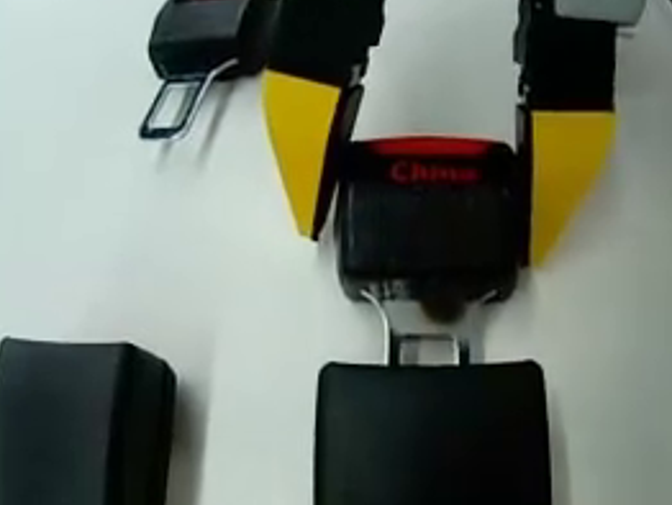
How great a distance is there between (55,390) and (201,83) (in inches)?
5.09

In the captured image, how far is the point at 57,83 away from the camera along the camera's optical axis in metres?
0.235

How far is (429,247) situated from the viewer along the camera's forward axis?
0.134 meters

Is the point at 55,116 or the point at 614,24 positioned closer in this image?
the point at 614,24

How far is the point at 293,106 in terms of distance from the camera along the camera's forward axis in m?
0.135

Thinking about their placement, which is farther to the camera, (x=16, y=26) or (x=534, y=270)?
(x=16, y=26)

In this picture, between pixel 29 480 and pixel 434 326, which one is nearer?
pixel 29 480

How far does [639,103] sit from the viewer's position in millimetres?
179

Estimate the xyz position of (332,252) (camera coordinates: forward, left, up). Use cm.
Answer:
(16.3, 0.1, 0.0)

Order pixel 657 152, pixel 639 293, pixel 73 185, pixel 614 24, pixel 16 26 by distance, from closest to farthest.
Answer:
pixel 614 24 < pixel 639 293 < pixel 657 152 < pixel 73 185 < pixel 16 26

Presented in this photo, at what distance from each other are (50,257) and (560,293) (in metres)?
0.172

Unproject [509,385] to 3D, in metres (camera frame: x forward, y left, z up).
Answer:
(0.100, -0.033, -0.026)

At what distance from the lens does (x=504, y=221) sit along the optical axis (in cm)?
13.4

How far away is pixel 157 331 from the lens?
6.19 inches

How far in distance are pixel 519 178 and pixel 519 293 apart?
0.033 metres

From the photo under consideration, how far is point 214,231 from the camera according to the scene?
17.3 centimetres

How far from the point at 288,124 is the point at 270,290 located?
4.9 cm

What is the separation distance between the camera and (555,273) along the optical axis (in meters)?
0.148

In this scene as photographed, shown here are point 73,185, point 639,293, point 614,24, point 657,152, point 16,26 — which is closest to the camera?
point 614,24

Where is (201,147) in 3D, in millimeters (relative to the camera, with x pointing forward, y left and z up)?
(193, 50, 38)

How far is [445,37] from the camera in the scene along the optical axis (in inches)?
8.23

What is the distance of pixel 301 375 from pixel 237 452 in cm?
2.7

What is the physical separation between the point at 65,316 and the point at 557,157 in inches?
6.18
